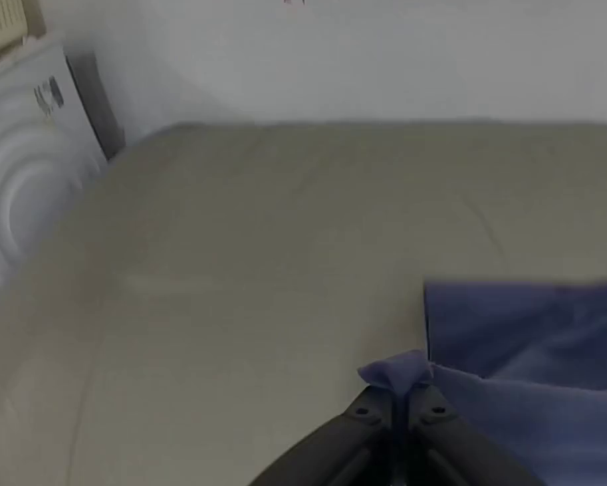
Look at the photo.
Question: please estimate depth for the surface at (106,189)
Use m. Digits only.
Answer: 0.708

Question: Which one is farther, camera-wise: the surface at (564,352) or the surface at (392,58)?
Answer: surface at (392,58)

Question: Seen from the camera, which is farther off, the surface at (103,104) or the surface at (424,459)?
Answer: surface at (103,104)

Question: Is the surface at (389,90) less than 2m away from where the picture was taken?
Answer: yes

